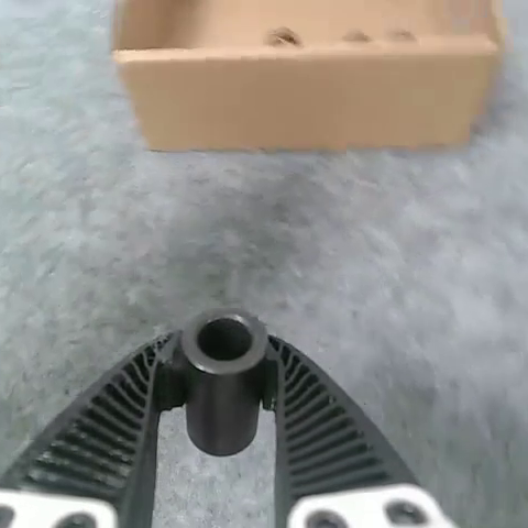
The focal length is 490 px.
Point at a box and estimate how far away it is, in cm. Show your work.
Pixel: (307, 95)
Edge pixels: (120, 75), (496, 75)
Span in pixels = 496 − 120 = 376 px
Actual span ≈ 18.9 cm
Distance = focal length × actual span ÷ span in pixels = 490 × 18.9 ÷ 376 = 24.6 cm
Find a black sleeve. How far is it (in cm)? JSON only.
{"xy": [222, 380], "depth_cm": 11.1}
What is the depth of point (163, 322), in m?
0.249
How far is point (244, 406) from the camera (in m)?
0.121
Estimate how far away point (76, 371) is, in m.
0.240
